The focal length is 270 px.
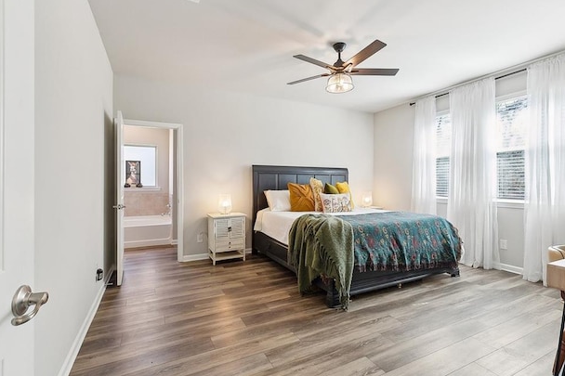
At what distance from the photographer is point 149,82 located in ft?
13.1

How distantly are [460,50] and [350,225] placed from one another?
2396mm

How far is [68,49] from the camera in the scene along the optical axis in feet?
5.76

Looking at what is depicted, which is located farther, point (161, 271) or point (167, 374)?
point (161, 271)

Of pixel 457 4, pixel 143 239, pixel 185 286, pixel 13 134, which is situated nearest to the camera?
pixel 13 134

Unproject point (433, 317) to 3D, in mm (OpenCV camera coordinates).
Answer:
(1342, 1157, 2383)

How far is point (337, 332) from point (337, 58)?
295 cm

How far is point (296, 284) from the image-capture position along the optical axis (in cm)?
317

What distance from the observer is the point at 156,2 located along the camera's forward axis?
2.28 m

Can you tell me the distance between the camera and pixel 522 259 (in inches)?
138

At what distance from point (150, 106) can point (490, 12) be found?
4.14 meters

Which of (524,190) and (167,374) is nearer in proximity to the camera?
(167,374)

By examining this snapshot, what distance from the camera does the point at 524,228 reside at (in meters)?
3.44

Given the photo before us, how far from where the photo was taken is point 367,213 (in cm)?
364

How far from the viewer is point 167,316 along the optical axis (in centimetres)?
241

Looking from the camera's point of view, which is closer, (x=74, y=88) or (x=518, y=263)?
(x=74, y=88)

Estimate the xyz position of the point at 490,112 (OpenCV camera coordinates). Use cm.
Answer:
(291, -105, 376)

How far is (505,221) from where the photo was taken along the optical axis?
371 cm

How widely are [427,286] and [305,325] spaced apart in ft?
5.70

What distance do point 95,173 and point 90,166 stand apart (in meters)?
0.21

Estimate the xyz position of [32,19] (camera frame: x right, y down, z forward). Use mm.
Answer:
(-661, -446, 717)

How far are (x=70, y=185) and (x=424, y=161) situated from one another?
15.9 feet

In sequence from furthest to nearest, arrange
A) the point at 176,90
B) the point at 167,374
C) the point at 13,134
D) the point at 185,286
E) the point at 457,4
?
the point at 176,90, the point at 185,286, the point at 457,4, the point at 167,374, the point at 13,134
